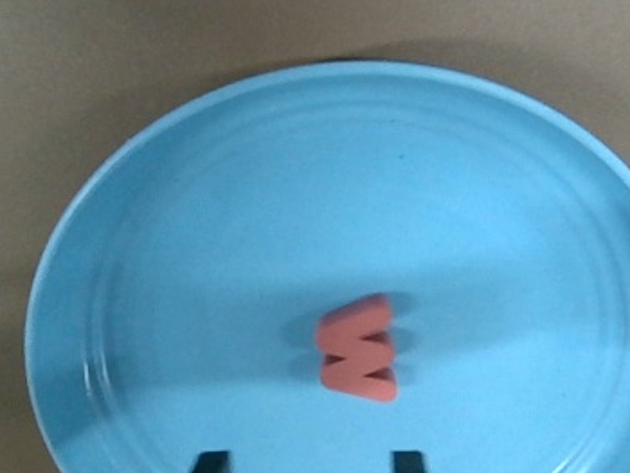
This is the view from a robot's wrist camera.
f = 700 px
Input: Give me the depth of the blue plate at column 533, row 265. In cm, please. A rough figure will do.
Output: It's roughly 21cm from the lens.
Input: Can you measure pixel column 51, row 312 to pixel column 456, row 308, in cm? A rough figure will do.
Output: Roughly 12cm in a straight line.
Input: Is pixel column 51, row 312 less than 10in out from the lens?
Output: yes
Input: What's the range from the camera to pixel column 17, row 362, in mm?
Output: Approximately 237mm.
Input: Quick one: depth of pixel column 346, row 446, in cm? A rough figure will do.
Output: 24cm.
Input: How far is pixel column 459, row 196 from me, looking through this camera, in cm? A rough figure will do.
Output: 20cm, roughly.
